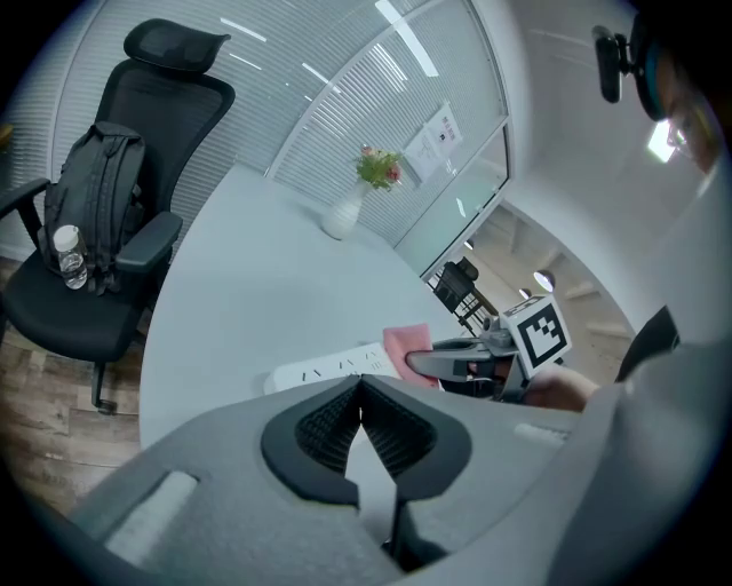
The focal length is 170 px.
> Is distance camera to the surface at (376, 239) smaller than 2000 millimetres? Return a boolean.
true
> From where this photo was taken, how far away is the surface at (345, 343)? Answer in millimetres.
232 millimetres or so.
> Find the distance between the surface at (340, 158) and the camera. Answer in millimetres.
Close to 760 millimetres.
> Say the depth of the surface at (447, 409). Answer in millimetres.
It's roughly 59 millimetres from the lens.
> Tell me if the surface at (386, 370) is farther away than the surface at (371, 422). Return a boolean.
true
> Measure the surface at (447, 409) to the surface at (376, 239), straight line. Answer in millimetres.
~1059 millimetres
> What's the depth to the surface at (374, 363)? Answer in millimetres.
194 millimetres.
